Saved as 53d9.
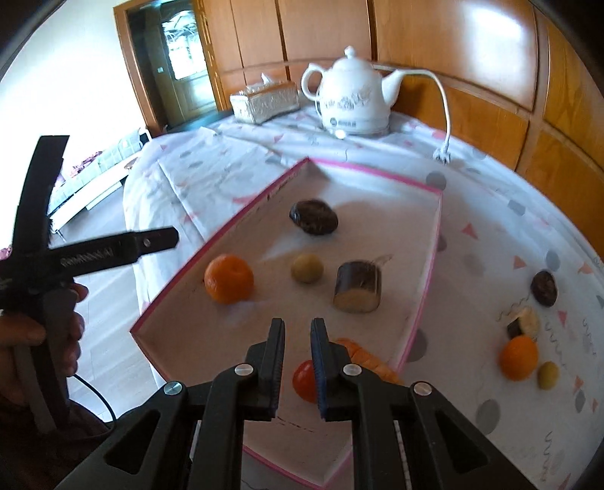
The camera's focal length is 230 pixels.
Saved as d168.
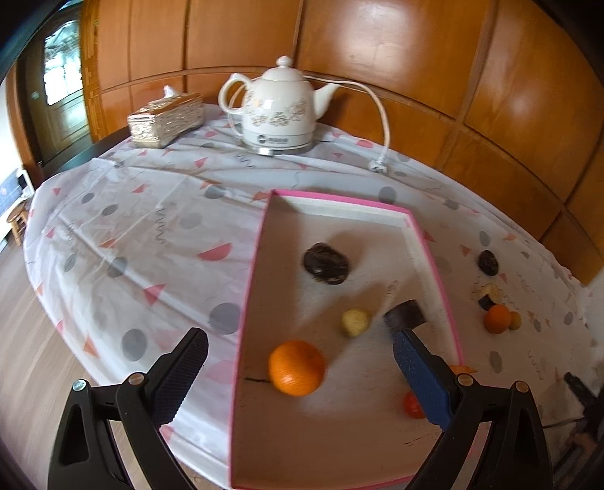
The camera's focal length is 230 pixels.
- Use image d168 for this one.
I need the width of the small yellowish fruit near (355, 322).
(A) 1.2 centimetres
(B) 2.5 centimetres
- (B)
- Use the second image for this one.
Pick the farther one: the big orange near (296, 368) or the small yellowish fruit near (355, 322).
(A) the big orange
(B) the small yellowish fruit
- (B)
